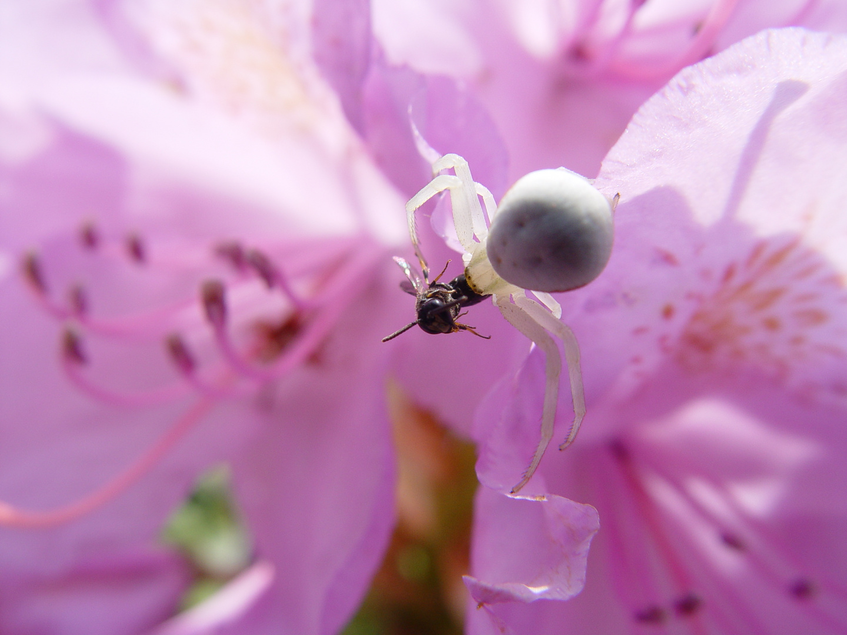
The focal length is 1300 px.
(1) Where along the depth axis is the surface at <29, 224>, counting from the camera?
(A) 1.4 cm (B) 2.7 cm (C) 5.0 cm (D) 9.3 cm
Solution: (D) 9.3 cm
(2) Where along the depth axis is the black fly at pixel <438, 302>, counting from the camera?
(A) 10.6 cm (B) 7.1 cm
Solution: (B) 7.1 cm
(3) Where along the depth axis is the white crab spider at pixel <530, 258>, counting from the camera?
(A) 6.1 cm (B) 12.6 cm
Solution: (A) 6.1 cm
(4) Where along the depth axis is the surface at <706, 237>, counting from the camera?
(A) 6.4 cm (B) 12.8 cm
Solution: (A) 6.4 cm
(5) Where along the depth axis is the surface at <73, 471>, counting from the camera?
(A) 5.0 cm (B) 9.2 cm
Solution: (B) 9.2 cm
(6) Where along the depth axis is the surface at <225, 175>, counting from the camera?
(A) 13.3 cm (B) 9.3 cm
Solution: (B) 9.3 cm
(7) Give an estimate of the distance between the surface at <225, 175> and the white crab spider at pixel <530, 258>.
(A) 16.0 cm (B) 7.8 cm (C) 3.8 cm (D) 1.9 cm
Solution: (C) 3.8 cm
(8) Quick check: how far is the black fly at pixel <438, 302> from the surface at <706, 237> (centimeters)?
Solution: 1.5 cm
